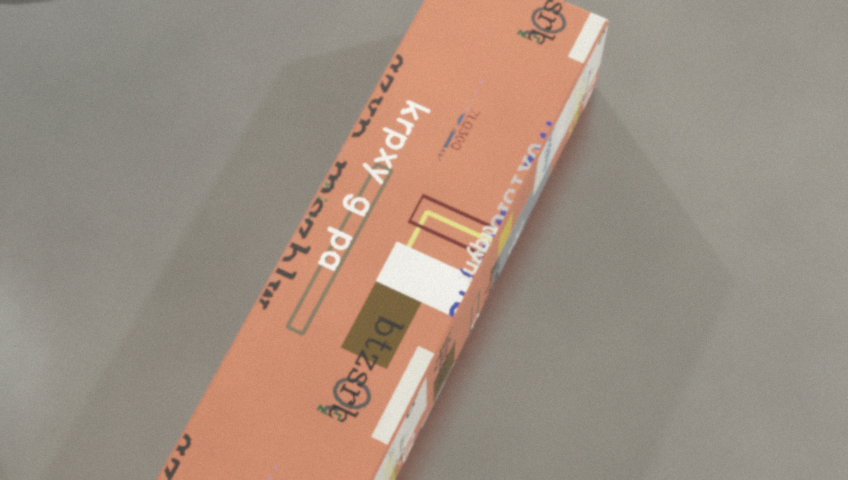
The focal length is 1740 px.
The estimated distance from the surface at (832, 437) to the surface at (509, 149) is 115 mm.
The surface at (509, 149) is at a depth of 450 mm.
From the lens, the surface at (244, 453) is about 420 mm away.
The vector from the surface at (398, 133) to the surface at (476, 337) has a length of 61 mm.
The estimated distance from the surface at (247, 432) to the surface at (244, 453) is 5 mm.
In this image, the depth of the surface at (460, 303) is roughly 434 mm.
